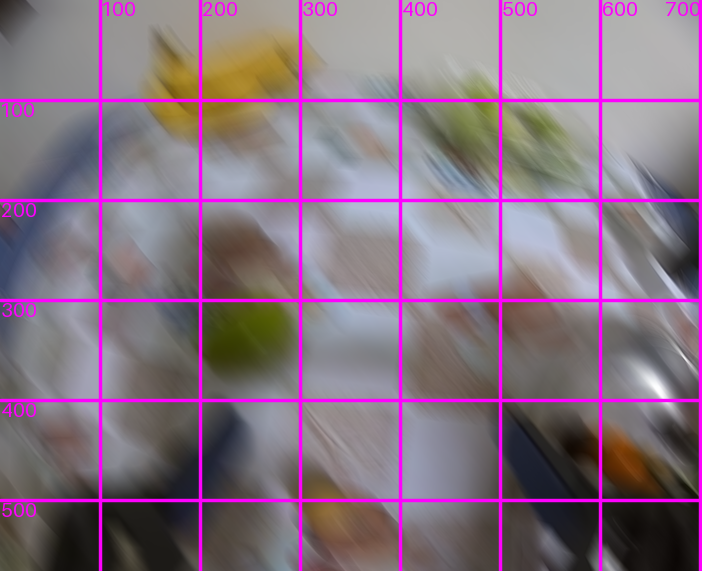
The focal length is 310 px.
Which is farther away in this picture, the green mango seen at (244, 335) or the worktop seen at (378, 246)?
The worktop.
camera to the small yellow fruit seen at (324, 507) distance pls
119 millimeters.
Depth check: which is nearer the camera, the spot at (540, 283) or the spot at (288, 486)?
The spot at (288, 486).
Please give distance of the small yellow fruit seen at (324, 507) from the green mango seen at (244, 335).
96 millimeters.
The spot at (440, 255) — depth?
210 millimeters.
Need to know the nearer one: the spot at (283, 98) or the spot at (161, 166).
The spot at (161, 166).
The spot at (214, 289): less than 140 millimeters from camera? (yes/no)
No.
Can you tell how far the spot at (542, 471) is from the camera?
65 millimeters.
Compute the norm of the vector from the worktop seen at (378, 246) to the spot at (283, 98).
268 millimeters.
